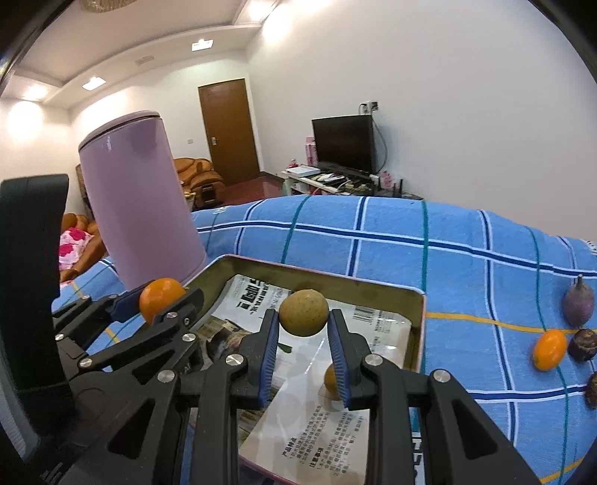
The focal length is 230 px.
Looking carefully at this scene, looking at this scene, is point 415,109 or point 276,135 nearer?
point 415,109

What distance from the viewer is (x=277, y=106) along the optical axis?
272.2 centimetres

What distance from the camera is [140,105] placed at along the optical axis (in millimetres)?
2606

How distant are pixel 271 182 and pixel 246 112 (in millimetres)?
1519

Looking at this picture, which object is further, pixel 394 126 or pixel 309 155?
pixel 309 155

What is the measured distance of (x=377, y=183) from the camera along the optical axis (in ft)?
4.672

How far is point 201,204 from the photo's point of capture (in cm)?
280.1

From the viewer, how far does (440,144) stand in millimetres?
1058

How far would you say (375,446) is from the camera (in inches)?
1.62

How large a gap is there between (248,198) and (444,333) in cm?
334.9

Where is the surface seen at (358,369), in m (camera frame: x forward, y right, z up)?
(0.074, 0.020, -0.040)

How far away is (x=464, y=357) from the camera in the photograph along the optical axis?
14.1 centimetres

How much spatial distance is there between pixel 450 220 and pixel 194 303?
269 mm

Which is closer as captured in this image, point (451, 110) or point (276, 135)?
point (451, 110)

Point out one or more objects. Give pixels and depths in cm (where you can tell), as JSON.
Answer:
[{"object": "blue checked cloth", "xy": [373, 239], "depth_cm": 24.4}, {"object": "small orange fruit", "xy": [549, 350]}, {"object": "purple fruit", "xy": [578, 304]}, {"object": "yellow-brown round fruit", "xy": [304, 312], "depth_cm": 11.3}, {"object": "tray", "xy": [418, 328]}]

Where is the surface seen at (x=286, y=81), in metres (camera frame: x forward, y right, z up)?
(2.250, -0.188, 2.206)

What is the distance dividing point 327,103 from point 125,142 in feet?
7.164

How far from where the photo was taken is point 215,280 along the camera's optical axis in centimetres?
23.4
